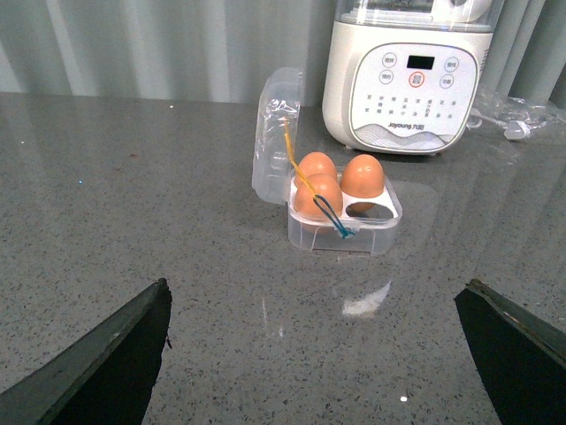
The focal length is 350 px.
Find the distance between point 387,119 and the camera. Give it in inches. 18.3 inches
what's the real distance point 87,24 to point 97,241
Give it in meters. 0.559 meters
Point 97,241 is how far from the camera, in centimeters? 32.1 centimeters
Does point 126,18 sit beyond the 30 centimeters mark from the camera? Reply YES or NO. YES
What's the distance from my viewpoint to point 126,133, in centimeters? 57.0 centimeters
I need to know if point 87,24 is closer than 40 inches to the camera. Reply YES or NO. YES
